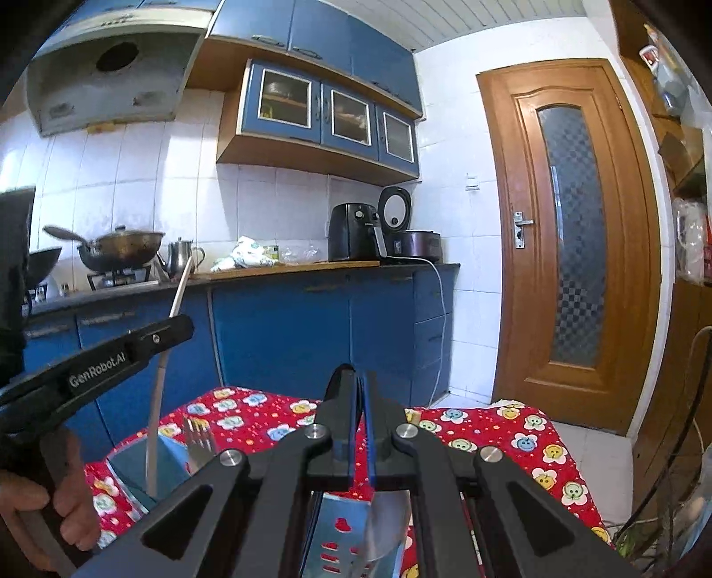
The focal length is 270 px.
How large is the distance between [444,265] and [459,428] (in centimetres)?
112.0

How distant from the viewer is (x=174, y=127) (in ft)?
2.656

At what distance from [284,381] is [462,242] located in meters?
1.150

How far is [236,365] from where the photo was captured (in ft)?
2.253

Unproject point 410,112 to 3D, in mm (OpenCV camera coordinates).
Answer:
(317, -1177, 1302)

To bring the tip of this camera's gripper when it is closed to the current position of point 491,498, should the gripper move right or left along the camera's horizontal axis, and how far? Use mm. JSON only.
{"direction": "right", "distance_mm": 32}

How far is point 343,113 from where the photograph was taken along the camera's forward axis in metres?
1.056

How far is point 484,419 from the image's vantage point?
332 millimetres

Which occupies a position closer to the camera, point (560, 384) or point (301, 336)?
point (301, 336)

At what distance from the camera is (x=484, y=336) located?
1.366 meters

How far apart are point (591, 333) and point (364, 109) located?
1.573 metres

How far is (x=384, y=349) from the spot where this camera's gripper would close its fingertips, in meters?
0.988

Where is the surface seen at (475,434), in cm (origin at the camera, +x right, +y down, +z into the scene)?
(15.5, 16.3, 30.5)

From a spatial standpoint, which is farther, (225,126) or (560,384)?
(560,384)

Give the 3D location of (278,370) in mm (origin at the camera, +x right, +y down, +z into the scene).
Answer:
(-235, 185, 779)

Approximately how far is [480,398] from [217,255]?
5.129ft

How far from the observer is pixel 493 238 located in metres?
1.249

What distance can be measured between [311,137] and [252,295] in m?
0.735

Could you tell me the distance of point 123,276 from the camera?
62.4cm

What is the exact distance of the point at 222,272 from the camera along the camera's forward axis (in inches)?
24.35

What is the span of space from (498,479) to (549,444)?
12.12 inches

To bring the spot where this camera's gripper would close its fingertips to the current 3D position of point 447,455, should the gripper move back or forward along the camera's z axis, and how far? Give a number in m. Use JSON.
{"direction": "back", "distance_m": 0.064}

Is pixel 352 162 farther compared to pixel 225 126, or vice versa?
pixel 352 162

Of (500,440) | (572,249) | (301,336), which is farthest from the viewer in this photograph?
(572,249)

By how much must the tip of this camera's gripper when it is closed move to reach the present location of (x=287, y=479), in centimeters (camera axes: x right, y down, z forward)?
(-1.8, 0.6, -7.3)

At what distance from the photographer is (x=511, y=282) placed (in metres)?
1.192

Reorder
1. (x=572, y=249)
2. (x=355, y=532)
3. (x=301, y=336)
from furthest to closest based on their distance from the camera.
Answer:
(x=572, y=249)
(x=301, y=336)
(x=355, y=532)
